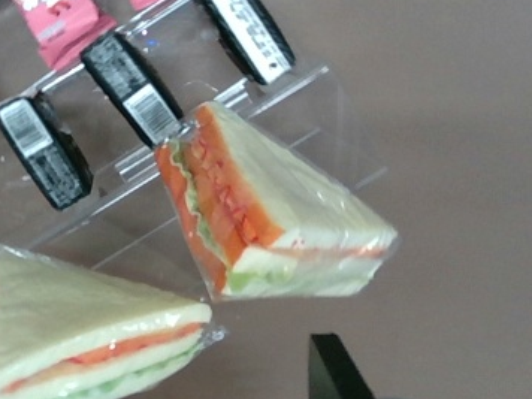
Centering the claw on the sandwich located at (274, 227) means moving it 4.6 cm right and 0.9 cm up.
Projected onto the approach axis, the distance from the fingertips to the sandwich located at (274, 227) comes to 7.8 cm.
